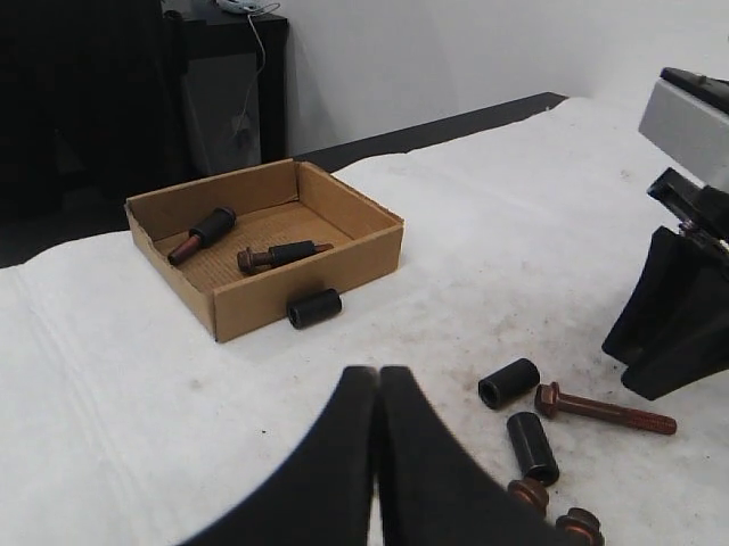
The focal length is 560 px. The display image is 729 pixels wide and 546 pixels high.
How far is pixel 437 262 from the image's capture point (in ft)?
1.48

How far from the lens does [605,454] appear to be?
0.29 meters

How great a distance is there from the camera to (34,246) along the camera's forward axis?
1.478 feet

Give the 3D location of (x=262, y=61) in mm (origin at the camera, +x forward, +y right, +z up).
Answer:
(1361, -248, 451)

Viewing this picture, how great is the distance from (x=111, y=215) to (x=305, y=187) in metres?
0.17

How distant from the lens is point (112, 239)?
45.6cm

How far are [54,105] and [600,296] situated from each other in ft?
2.38

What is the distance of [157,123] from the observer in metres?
0.86

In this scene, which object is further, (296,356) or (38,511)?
(296,356)

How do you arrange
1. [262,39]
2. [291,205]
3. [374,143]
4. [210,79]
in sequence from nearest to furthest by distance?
[291,205] → [374,143] → [262,39] → [210,79]

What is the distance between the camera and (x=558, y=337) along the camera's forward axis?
1.232 ft

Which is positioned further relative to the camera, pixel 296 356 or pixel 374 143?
pixel 374 143

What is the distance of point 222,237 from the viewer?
18.40 inches

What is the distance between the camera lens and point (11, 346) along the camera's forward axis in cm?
35.1

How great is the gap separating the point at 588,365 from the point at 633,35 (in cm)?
57.1

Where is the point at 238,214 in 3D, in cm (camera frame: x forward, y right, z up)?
(49.7, -11.2, 3.0)

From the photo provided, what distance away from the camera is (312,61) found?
1.30 m

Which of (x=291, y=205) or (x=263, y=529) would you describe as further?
(x=291, y=205)

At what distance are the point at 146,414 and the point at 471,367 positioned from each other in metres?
0.19

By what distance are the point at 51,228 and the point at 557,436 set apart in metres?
0.42

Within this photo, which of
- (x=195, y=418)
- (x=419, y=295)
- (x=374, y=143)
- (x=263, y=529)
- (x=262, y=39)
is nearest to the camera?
(x=263, y=529)

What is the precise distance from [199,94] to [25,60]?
3.656 ft

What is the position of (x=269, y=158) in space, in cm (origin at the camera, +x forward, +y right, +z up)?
(153.0, -26.1, 24.5)
